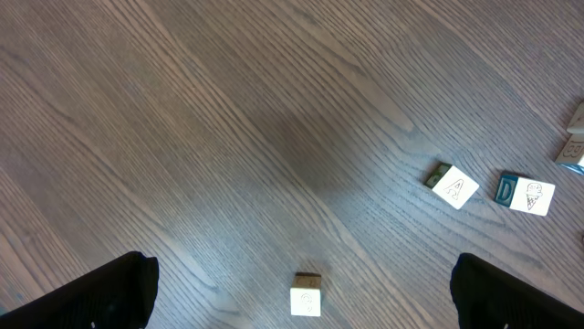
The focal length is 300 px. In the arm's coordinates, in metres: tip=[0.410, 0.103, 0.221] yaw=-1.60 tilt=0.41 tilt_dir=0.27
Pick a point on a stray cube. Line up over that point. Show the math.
Stray cube: at (305, 291)
Where the gripper would land: (319, 183)
Gap right in the picture ~ -0.011 m
Gap up in the picture ~ -0.107 m
Picture right, in the arm's axes = (cos(yaw), sin(yaw)) = (cos(-1.60), sin(-1.60)) = (-0.029, -1.000)
Picture up, in the arm's axes = (-sin(yaw), cos(yaw)) = (1.000, -0.029)
Move = gap right * picture right + gap up * picture up = -0.011 * (-0.029, -1.000) + (-0.107) * (1.000, -0.029) = (-0.107, 0.014) m
Target = tip + move = (0.410, 0.103) + (-0.107, 0.014) = (0.303, 0.117) m
Length of the move = sqrt((-0.107)**2 + 0.014**2) = 0.108 m
Lined up before the move (within 0.02 m)? 0.108 >= 0.02, so no
